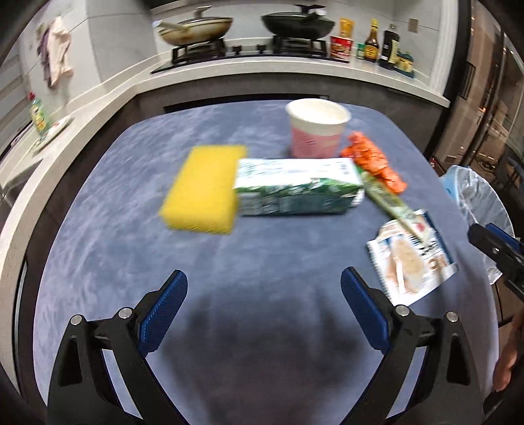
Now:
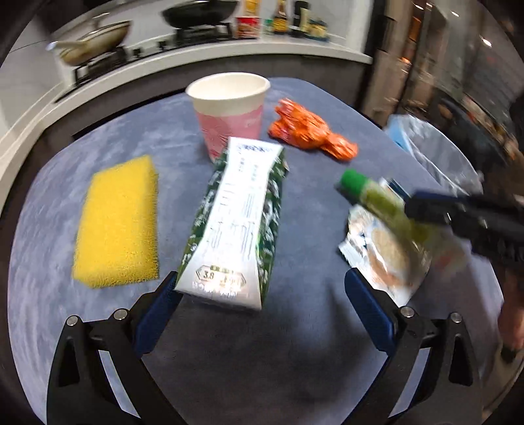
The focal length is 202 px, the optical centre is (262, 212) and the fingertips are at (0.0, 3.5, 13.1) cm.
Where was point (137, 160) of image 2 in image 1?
[233, 147]
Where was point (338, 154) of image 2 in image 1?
[387, 187]
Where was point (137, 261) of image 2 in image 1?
[218, 218]
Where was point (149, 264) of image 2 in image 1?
[227, 222]
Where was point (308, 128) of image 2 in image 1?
[369, 160]
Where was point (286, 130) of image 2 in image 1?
[352, 156]
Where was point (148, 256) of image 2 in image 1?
[230, 216]
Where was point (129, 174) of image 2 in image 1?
[224, 156]
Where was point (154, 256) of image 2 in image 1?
[232, 219]
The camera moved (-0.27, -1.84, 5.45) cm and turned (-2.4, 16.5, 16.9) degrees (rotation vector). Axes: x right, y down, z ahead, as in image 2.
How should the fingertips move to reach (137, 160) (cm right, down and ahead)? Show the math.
Same point in image 1: (233, 147)
Lens distortion: too large to triangulate
Estimated depth ≈ 16.9 cm
Right of the camera ≈ -12.5 cm
Down from the camera ≈ -5.2 cm
From the fingertips = (right, down, depth) - fingertips = (-12.5, -5.2, 16.9) - (0.0, 3.5, 13.1) = (-12.5, -8.7, 3.8) cm
Would the fingertips close on that exact spot? no
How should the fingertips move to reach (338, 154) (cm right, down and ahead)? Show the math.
Same point in image 1: (387, 187)
Lens distortion: too large to triangulate
Estimated depth ≈ 20.5 cm
Right of the camera ≈ 8.4 cm
Down from the camera ≈ -6.4 cm
From the fingertips = (right, down, depth) - fingertips = (8.4, -6.4, 20.5) - (0.0, 3.5, 13.1) = (8.4, -9.9, 7.4) cm
Would the fingertips close on that exact spot? no
